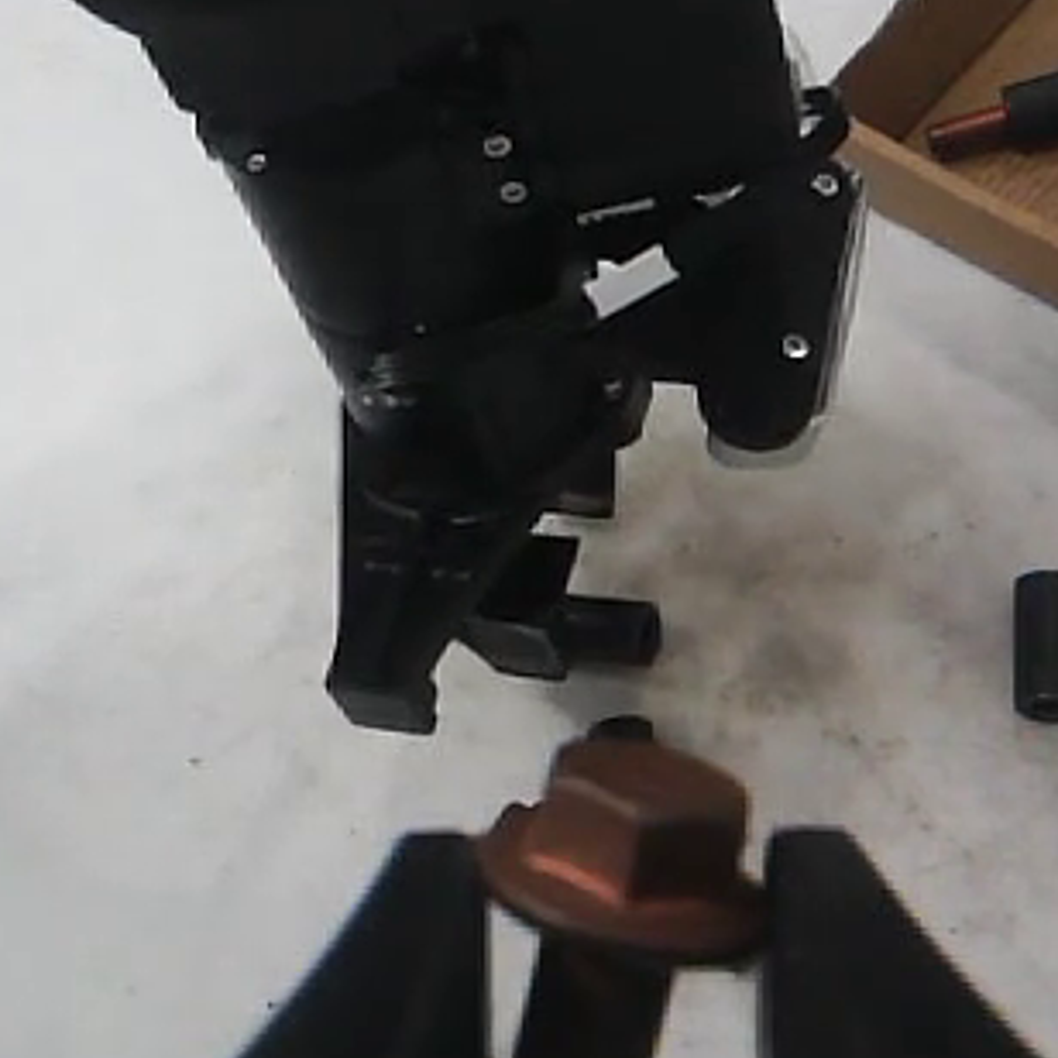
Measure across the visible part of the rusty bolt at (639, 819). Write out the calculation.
Real size ≈ 1.5 cm
Edges: (606, 947), (659, 748)
Size in pixels = sqrt((659 - 606)^2 + (947 - 748)^2) = 206 px
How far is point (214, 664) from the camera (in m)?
0.508
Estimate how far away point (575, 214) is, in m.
0.322
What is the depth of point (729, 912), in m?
0.112
